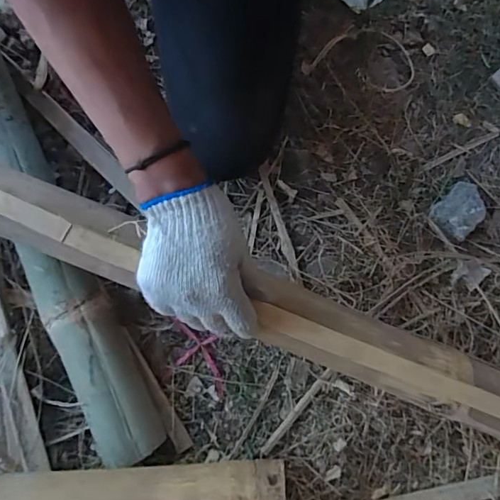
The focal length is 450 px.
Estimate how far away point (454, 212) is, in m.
0.602
